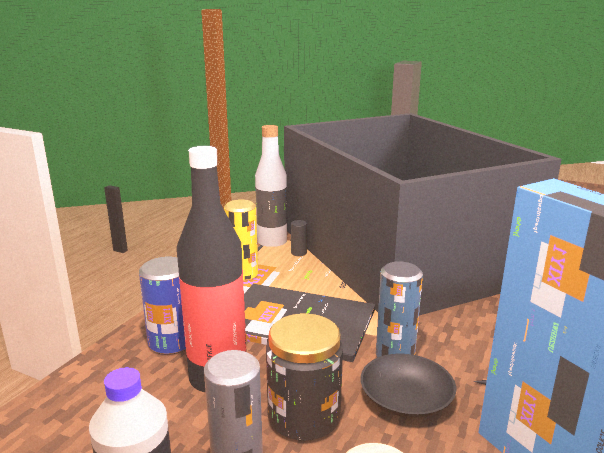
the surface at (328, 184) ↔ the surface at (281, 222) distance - 168 millimetres
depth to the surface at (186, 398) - 685 millimetres
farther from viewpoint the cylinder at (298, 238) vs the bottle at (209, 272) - The cylinder
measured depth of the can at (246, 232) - 927 millimetres
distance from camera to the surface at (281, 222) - 1085 millimetres
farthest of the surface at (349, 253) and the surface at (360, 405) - The surface at (349, 253)
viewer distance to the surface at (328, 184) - 956 millimetres
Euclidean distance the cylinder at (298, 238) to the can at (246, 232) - 143 millimetres
